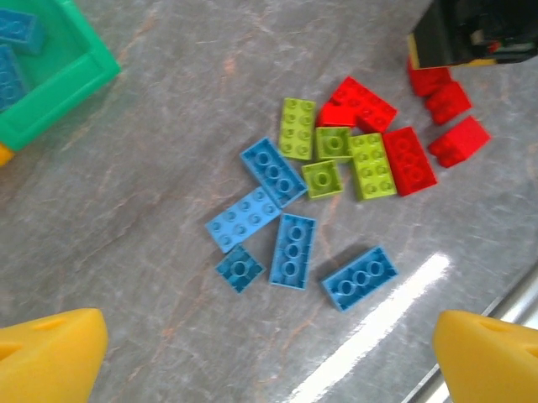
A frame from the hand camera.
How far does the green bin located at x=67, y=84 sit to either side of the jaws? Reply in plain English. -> I need to move sideways to line up with the green bin located at x=67, y=84, and the move is 178 mm left.
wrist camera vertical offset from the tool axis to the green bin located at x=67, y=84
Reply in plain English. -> Aligning the fingers with the green bin located at x=67, y=84, as seen in the wrist camera, takes a vertical move of 40 mm up.
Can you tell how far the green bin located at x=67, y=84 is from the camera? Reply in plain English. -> The distance between the lens and the green bin located at x=67, y=84 is 288 mm.
